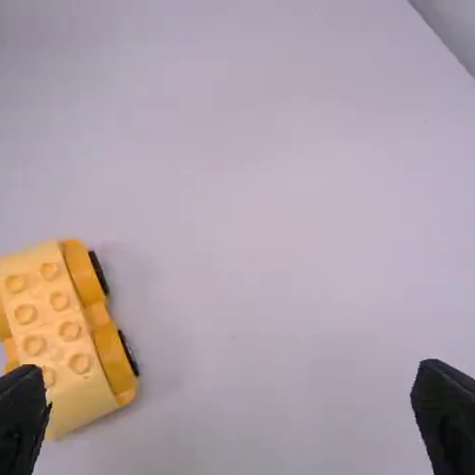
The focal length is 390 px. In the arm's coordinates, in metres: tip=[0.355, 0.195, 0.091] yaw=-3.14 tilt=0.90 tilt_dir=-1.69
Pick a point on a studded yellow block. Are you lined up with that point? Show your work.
Studded yellow block: at (42, 296)
Where the gripper would land if lowered vertically: (196, 404)
Gap right in the picture ≈ -0.078 m
Gap up in the picture ≈ 0.046 m
Picture right, in the arm's axes = (cos(yaw), sin(yaw)) = (cos(-3.14), sin(-3.14)) = (-1.000, -0.002)
Picture up, in the arm's axes = (-sin(yaw), cos(yaw)) = (0.002, -1.000)
Move = gap right × picture right + gap up × picture up = -0.078 × (-1.000, -0.002) + 0.046 × (0.002, -1.000) = (0.078, -0.046) m
New position = tip + move = (0.355, 0.195) + (0.078, -0.046) = (0.433, 0.149) m
Length of the move = √(0.078² + (-0.046)²) = 0.091 m
Lined up (within 0.02 m)? 0.091 ≥ 0.02, so no
